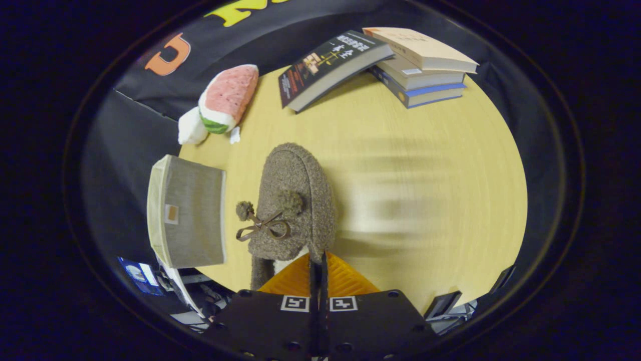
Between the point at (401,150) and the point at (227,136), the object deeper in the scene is the point at (227,136).
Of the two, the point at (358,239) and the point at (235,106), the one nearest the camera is the point at (358,239).
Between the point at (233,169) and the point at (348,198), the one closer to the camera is the point at (348,198).
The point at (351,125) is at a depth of 279 mm.
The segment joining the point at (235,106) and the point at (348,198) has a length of 383 mm.
